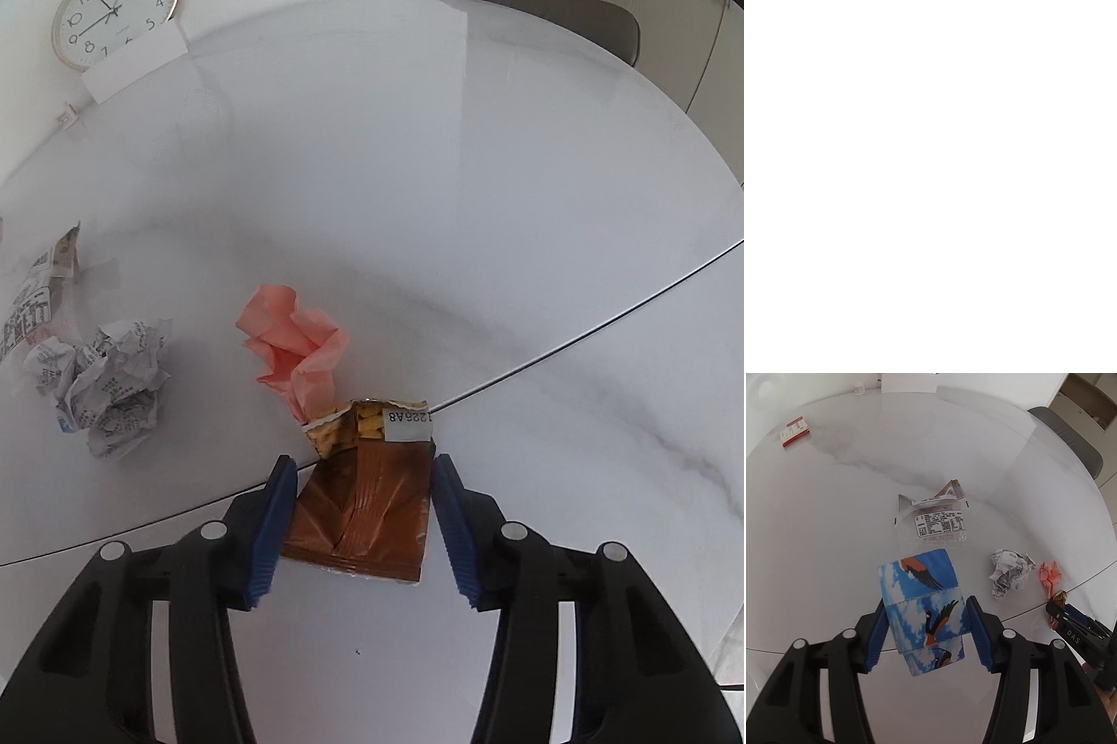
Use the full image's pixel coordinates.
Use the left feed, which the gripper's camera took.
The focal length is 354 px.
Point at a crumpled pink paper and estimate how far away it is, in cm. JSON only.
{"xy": [295, 348], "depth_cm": 12.5}
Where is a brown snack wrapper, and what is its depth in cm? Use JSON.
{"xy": [363, 509], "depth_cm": 11.0}
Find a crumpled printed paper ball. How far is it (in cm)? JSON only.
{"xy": [106, 383], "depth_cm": 11.6}
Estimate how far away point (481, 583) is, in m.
0.065
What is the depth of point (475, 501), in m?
0.089
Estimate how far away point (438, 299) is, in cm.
14.7
